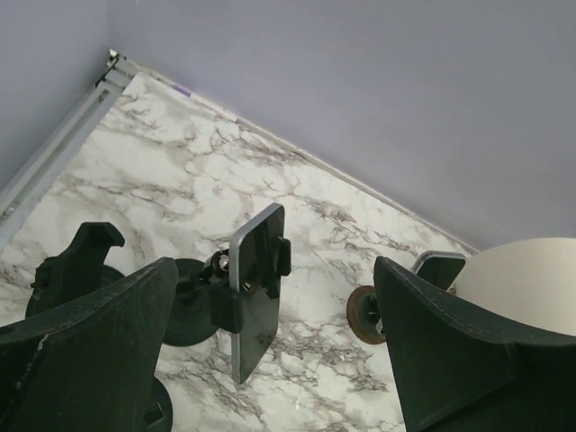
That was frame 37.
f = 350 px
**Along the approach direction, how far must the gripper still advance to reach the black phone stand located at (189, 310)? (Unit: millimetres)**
116 millimeters

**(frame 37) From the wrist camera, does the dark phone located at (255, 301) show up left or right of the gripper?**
Left

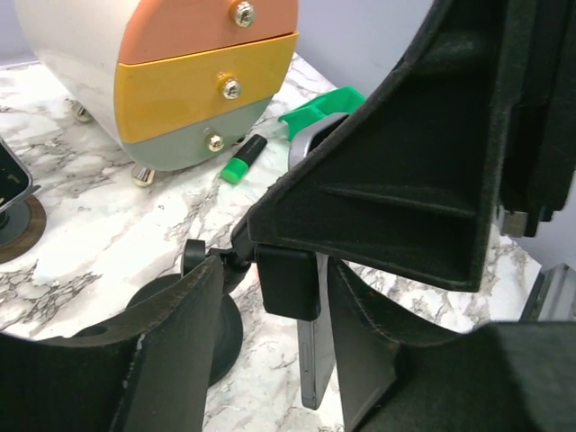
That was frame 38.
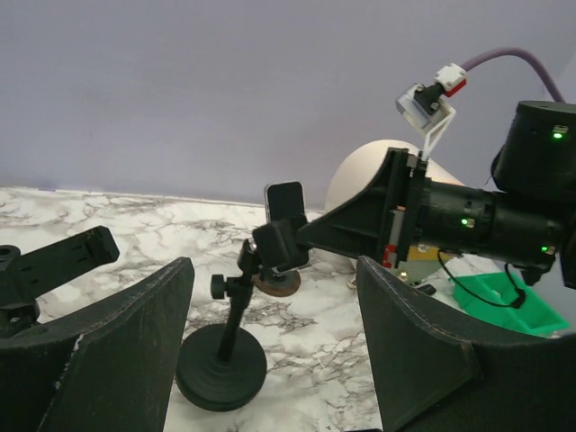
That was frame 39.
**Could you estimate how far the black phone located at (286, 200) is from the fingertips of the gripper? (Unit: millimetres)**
437 millimeters

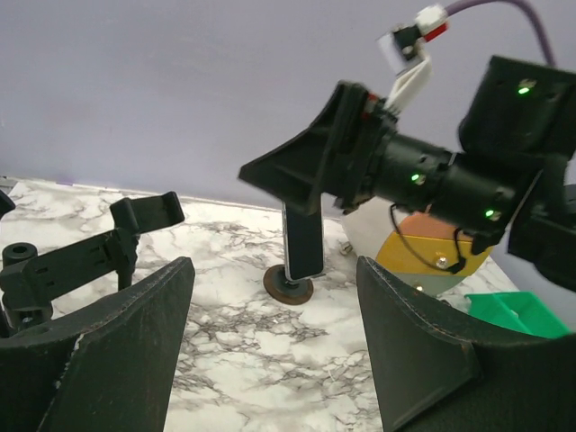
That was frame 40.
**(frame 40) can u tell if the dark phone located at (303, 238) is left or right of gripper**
Right

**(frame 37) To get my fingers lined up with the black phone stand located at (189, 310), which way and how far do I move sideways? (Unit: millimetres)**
Left by 121 millimeters

